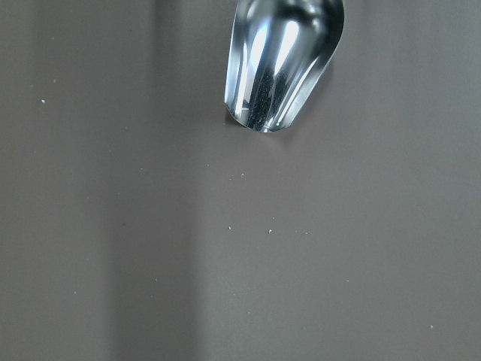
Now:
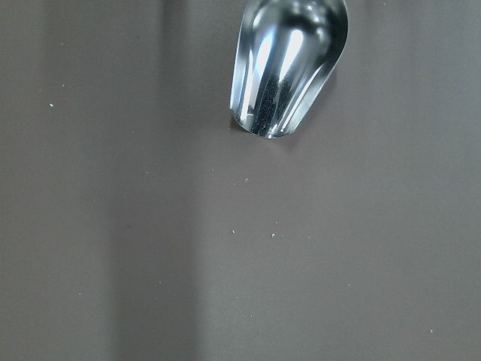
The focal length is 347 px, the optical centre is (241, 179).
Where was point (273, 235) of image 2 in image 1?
[270, 230]
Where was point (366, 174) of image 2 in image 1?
[364, 168]
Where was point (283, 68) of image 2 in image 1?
[279, 60]
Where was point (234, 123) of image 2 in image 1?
[228, 117]
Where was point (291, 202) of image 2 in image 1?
[288, 197]
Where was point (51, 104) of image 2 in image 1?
[43, 101]
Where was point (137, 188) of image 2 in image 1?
[132, 185]
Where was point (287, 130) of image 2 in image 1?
[283, 124]
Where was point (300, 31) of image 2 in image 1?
[295, 22]
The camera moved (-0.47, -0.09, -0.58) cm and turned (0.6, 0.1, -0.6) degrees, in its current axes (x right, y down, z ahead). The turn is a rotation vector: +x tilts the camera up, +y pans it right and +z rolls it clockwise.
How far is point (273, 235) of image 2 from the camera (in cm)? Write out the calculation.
Match in image 1: (270, 230)
Lens distortion: small
Without the rotation = (270, 230) rotated by (-0.6, -0.1, 0.6) degrees = (269, 234)
Parallax in x = 269 - 273 = -4 px, too small to triangulate
Estimated depth ≈ 35.3 cm
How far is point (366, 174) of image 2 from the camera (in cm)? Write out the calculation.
Match in image 1: (364, 168)
Lens distortion: small
Without the rotation = (364, 168) rotated by (-0.6, -0.1, 0.6) degrees = (363, 173)
Parallax in x = 363 - 366 = -3 px, too small to triangulate
Estimated depth ≈ 35.2 cm
